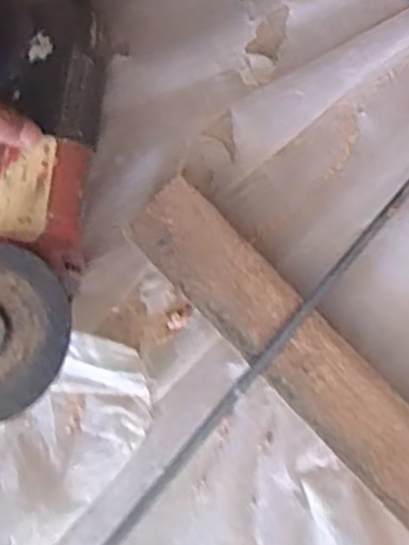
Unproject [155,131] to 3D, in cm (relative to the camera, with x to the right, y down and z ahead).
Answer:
(-3.6, -10.1, 51.3)

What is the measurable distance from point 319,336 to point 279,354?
27 millimetres

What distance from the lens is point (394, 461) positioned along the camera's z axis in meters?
0.457

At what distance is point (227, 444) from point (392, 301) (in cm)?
14.2

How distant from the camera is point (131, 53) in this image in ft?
1.676

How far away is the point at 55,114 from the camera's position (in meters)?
0.465

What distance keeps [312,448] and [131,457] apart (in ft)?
0.379

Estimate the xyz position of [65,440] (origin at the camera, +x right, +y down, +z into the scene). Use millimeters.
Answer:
(-88, 104, 510)

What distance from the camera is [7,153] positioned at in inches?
18.34

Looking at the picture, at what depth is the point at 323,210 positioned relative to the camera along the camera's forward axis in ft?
1.627

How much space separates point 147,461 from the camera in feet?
1.627

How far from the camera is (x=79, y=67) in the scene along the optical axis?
1.541 feet

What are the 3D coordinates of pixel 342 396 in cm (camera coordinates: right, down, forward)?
(8.6, 7.4, 46.1)

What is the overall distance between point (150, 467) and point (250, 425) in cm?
6.8

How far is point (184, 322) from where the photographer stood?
50.2cm

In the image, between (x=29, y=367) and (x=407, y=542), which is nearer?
(x=29, y=367)

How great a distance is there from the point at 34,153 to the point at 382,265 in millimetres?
242

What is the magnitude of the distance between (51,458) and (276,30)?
0.329 meters

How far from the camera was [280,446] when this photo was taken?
496mm
